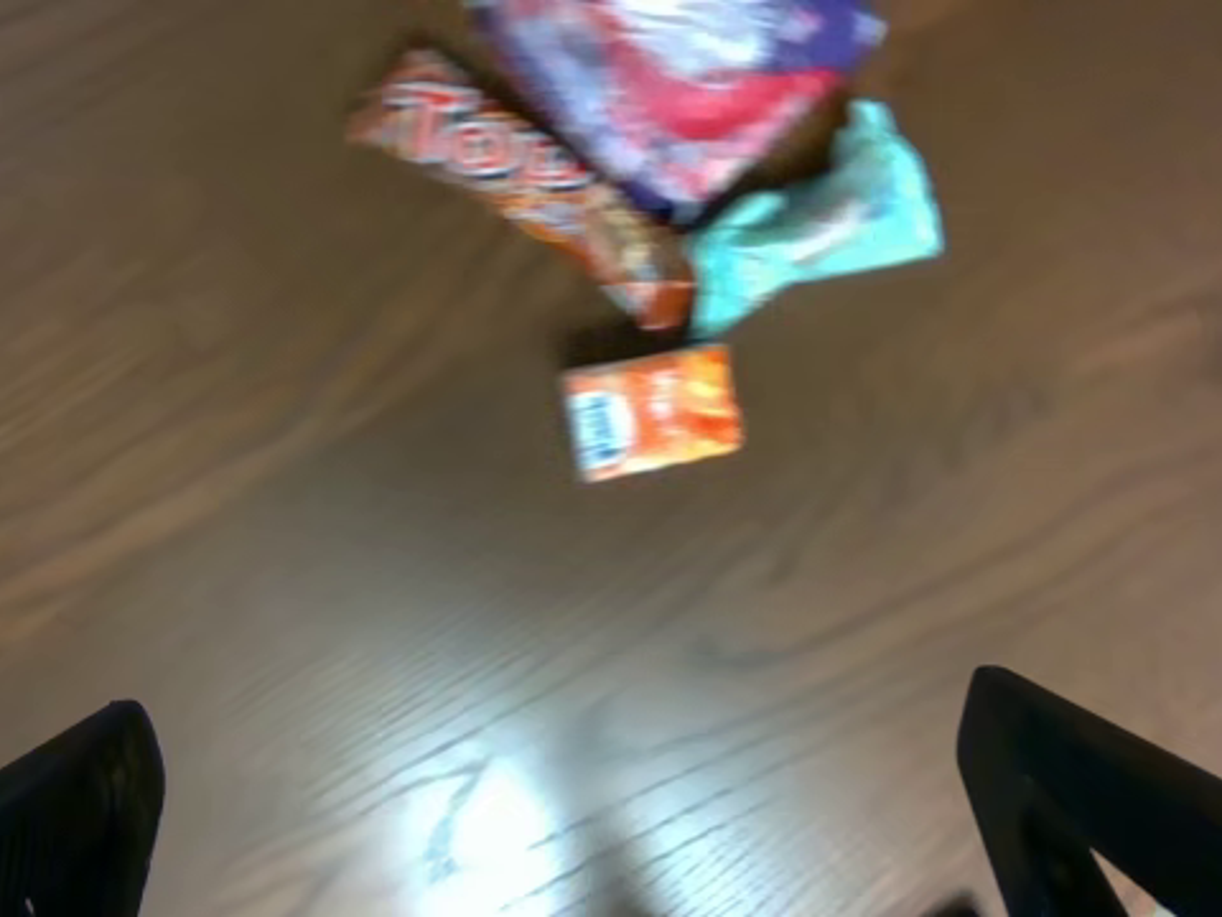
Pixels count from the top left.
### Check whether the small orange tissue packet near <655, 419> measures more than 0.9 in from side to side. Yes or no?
yes

